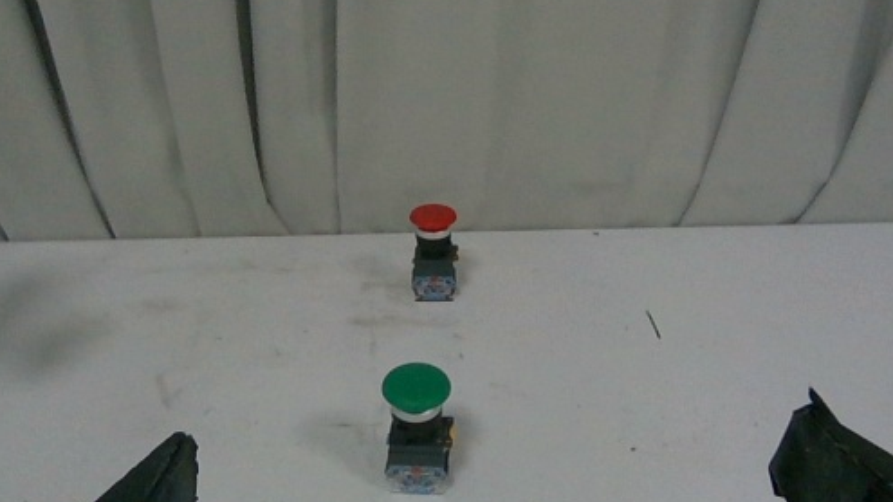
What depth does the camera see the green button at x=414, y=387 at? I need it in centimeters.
39.5

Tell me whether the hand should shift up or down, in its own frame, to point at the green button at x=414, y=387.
down

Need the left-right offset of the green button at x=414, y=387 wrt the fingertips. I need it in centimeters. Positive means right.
-0.4

